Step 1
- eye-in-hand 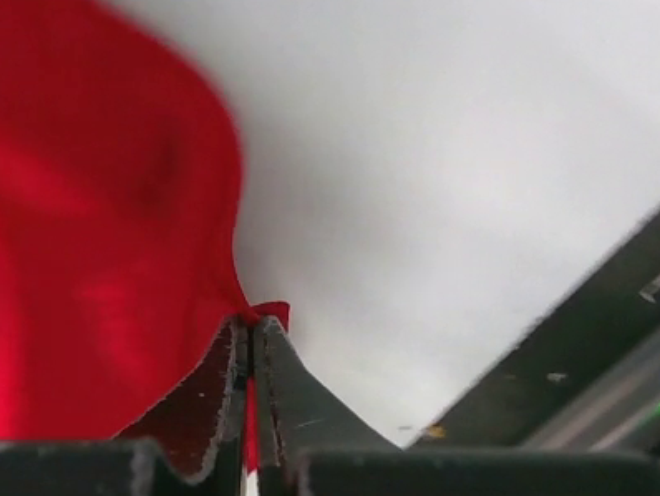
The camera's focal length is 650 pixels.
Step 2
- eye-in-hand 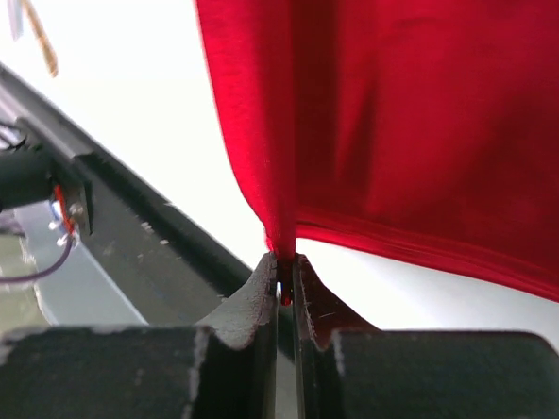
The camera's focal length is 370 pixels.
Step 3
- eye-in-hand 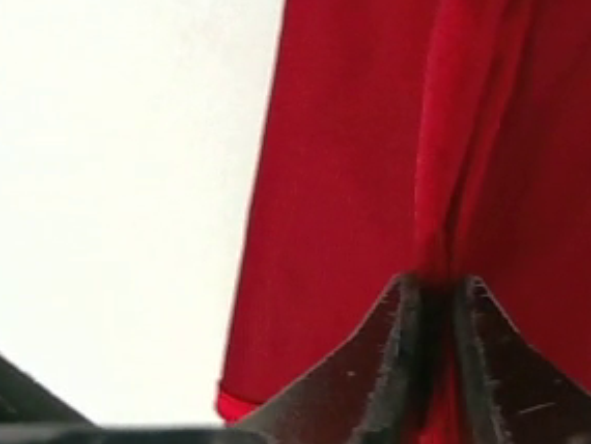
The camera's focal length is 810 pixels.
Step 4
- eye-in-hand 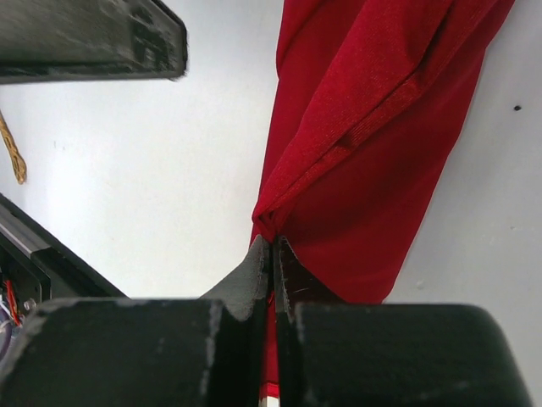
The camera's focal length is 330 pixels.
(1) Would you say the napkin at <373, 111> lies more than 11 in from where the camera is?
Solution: no
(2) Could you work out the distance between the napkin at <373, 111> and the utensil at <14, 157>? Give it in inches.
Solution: 14.6
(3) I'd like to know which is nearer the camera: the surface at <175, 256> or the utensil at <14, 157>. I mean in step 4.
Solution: surface at <175, 256>
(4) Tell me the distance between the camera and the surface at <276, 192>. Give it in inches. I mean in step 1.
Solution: 6.5
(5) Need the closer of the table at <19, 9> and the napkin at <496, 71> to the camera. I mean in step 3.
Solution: napkin
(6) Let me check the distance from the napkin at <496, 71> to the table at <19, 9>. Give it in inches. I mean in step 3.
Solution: 6.8
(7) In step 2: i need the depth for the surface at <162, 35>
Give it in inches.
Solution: 8.9
